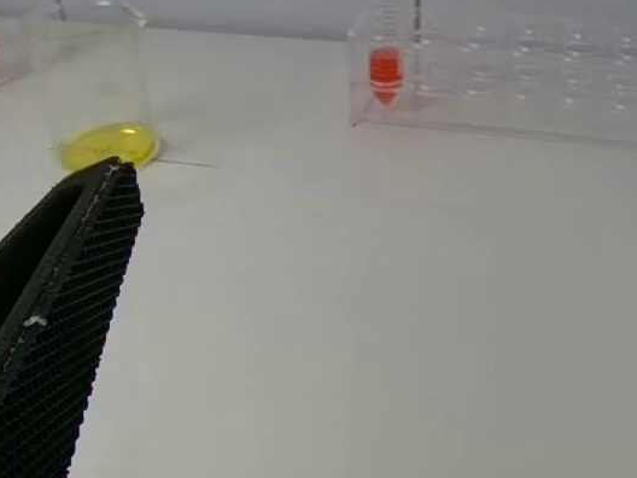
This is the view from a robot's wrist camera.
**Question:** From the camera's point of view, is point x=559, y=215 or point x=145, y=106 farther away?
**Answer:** Point x=145, y=106

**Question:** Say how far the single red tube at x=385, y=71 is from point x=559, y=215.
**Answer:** 18.5 centimetres

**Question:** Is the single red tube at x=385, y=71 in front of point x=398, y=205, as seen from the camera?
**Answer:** No

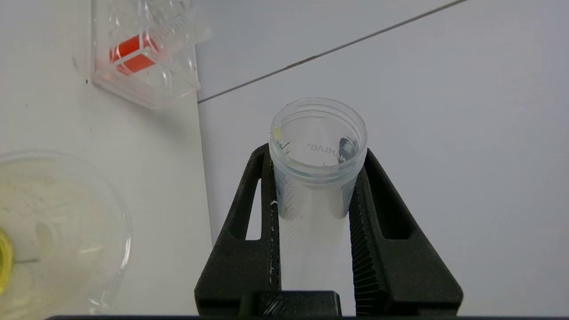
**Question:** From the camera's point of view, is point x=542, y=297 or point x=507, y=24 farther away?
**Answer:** Point x=507, y=24

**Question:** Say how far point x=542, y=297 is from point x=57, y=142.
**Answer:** 46.1 centimetres

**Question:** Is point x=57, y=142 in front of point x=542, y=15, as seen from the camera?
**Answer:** Yes

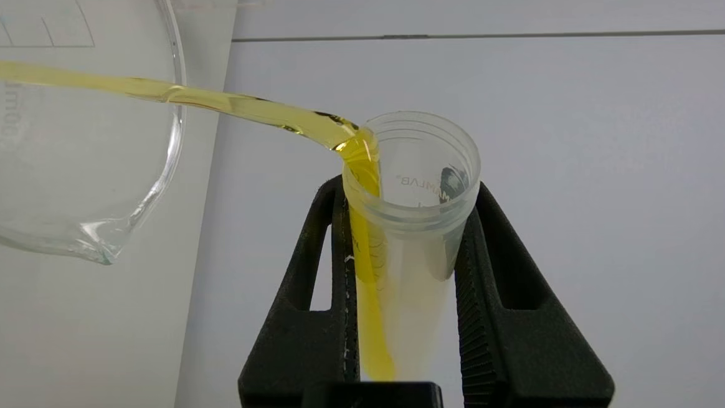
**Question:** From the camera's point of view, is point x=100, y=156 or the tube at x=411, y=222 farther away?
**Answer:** Point x=100, y=156

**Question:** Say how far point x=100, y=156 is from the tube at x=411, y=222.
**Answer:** 21.9 centimetres

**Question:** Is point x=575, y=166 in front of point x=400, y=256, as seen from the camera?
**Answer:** No

